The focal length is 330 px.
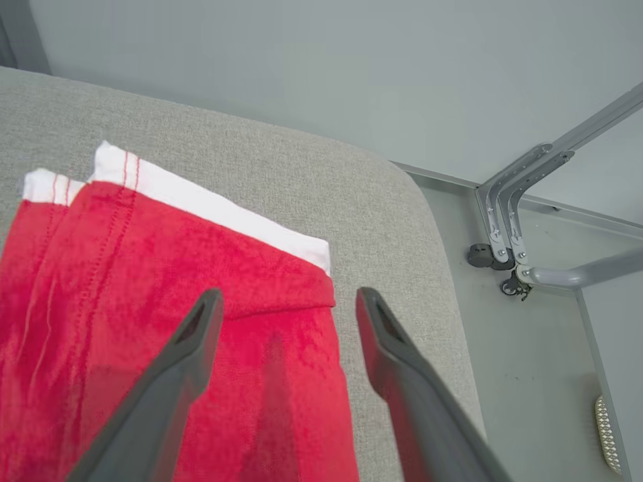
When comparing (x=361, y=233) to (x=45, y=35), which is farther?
(x=45, y=35)

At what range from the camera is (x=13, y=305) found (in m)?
0.128

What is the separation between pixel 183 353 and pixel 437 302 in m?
0.239

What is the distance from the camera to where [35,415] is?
114mm

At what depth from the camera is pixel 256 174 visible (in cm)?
24.9

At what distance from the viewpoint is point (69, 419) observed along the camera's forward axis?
0.118 meters

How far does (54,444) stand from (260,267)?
12.4 cm

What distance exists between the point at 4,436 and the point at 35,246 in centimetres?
8.1

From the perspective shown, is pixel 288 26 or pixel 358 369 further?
pixel 288 26

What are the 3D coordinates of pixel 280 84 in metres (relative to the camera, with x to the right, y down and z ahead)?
(-0.072, -0.277, 0.577)

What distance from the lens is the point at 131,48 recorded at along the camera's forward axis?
0.463 metres

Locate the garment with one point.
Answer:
(155, 302)

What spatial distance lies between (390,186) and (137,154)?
21.8 centimetres

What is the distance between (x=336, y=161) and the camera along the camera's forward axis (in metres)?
0.302

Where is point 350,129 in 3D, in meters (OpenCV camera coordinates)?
(0.060, -0.235, 0.710)

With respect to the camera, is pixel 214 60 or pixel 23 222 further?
pixel 214 60

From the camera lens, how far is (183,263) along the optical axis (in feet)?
0.570

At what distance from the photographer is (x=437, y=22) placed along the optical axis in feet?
1.679
